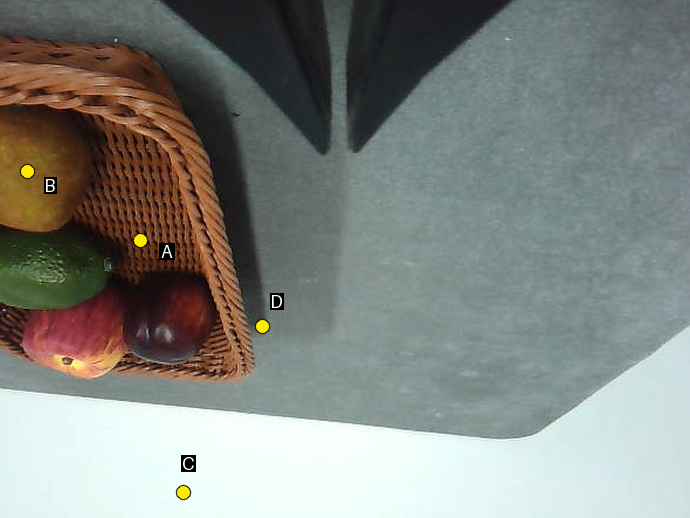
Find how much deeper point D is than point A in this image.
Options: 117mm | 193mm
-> 117mm
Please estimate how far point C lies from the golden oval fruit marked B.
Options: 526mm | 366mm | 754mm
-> 526mm
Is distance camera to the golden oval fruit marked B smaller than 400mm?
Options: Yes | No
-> Yes
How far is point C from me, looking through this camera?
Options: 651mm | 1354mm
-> 651mm
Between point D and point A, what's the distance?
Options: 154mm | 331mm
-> 154mm
